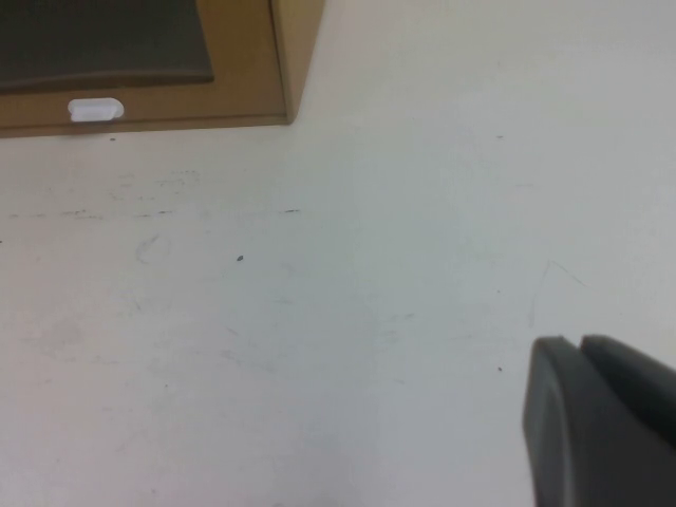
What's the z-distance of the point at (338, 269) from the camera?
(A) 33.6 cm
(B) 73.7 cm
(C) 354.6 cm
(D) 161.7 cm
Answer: A
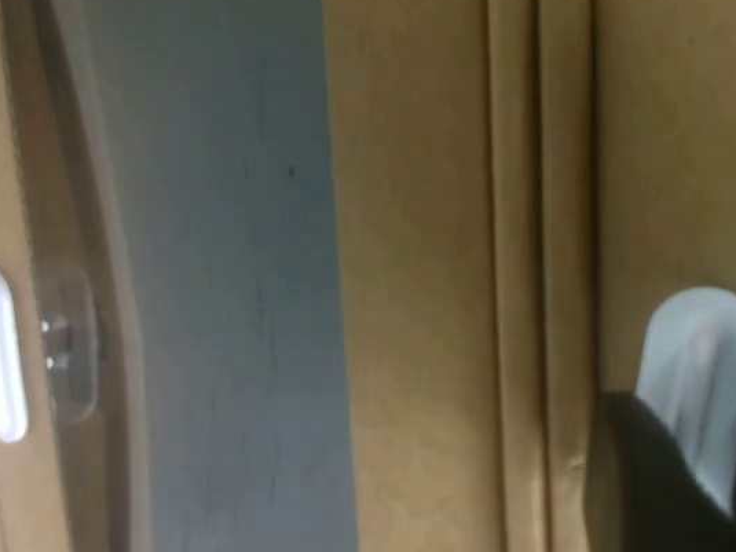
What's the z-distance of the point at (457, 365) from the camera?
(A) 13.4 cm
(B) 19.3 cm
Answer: A
